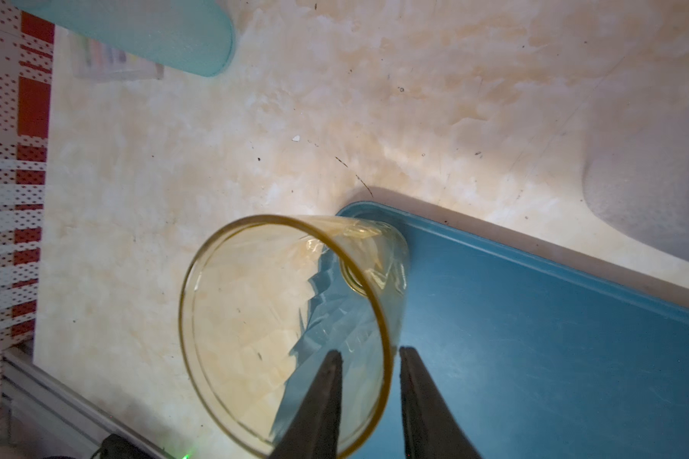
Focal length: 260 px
How far off is the teal-blue tray located at (572,367) from whoever took this picture?
193 mm
Where is the teal-blue tray located at (572,367) left-right relative to the gripper fingers, and how far?
Right 151 mm
